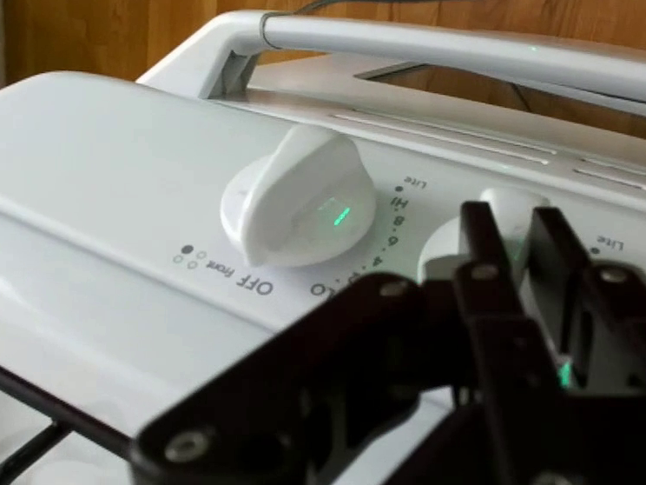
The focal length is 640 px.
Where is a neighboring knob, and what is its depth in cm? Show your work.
Location: (301, 195)
Edge pixels: (242, 253), (359, 156)
Apparent size = √((359 − 242)² + (253 − 156)²) = 152 px
True size ≈ 5.1 cm
Distance from the camera = focal length × true size ÷ apparent size = 640 × 5.1 ÷ 152 = 21.5 cm
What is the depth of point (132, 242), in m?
0.212
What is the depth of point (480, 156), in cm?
27.7
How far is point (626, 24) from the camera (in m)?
0.976
